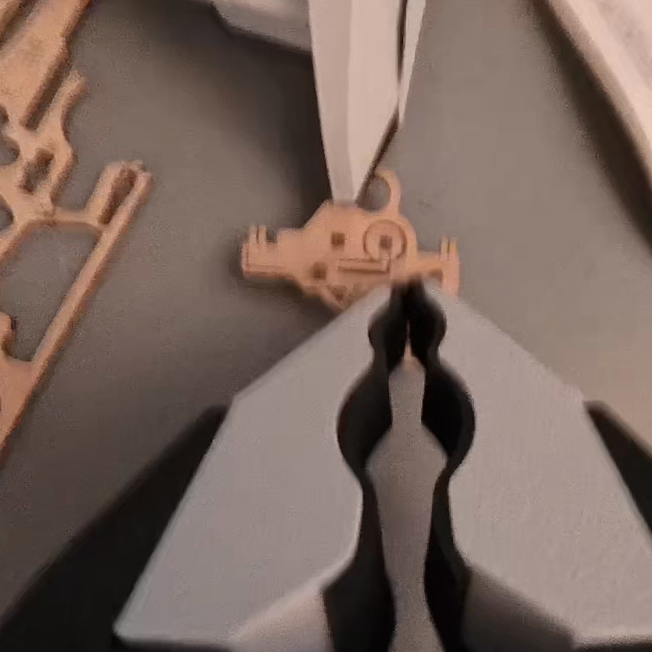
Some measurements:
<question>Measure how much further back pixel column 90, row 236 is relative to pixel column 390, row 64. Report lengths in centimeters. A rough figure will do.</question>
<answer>About 3 centimetres.</answer>
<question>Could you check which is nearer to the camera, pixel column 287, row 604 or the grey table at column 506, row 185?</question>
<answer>Pixel column 287, row 604.</answer>
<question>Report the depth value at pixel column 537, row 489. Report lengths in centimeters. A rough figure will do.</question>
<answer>About 8 centimetres.</answer>
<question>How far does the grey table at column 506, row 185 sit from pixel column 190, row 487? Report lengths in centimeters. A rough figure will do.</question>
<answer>About 13 centimetres.</answer>
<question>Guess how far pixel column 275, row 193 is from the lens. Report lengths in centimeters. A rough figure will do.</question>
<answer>About 17 centimetres.</answer>
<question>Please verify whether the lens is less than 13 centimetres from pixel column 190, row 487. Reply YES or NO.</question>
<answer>YES.</answer>
